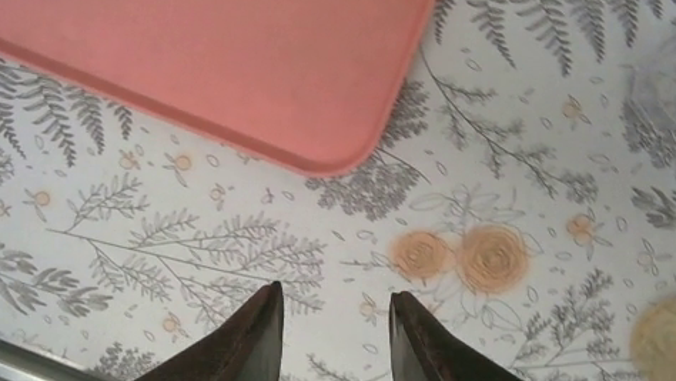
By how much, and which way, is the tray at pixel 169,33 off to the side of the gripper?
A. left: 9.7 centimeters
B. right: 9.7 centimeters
A. left: 9.7 centimeters
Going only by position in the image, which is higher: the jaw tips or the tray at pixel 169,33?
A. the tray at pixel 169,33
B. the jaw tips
A. the tray at pixel 169,33
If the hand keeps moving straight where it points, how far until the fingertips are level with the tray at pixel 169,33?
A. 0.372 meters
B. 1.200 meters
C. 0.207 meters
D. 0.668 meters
C. 0.207 meters
